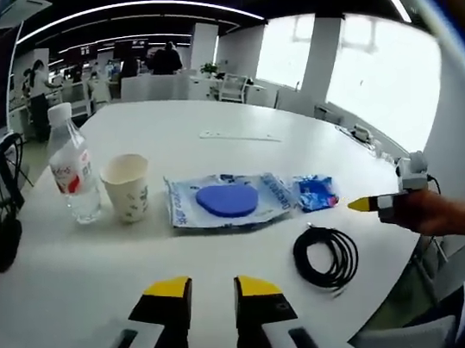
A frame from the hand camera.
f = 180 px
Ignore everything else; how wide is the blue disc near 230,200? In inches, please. 4.0 in.
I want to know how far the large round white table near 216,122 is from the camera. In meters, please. 0.644 m.
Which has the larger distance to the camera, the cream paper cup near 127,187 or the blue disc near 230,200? The blue disc.
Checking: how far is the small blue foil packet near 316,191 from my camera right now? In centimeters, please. 36.0 cm.
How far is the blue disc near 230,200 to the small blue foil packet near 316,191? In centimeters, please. 21.3 cm.
